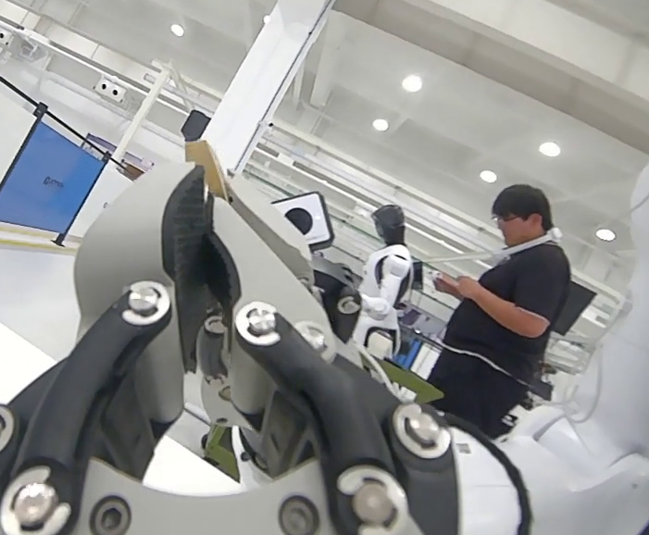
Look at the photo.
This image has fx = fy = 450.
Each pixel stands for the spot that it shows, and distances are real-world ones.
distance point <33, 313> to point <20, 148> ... 1.4 metres.
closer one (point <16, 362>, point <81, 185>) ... Point <16, 362>.
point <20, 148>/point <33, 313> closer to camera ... Point <33, 313>.
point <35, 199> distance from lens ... 3.4 metres.
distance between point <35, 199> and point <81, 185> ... 0.6 metres.
